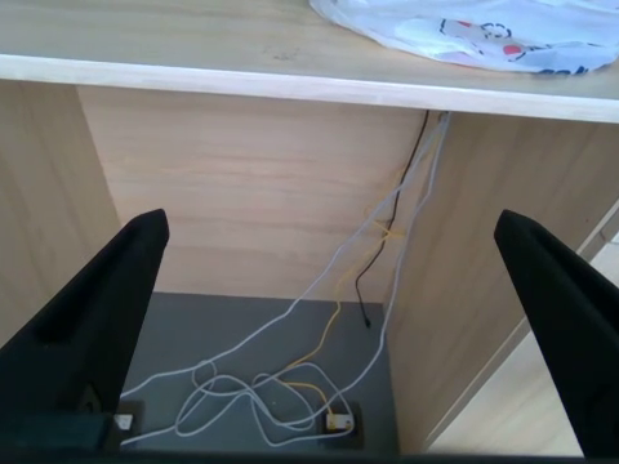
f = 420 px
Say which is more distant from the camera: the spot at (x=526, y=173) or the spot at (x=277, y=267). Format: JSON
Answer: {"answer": "spot at (x=277, y=267)"}
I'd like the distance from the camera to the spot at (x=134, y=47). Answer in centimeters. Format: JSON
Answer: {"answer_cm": 32}
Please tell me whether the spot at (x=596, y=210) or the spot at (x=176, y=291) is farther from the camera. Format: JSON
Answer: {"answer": "spot at (x=176, y=291)"}
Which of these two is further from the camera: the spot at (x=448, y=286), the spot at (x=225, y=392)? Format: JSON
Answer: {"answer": "spot at (x=225, y=392)"}
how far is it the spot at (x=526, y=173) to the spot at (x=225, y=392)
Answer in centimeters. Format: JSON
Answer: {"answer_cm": 91}
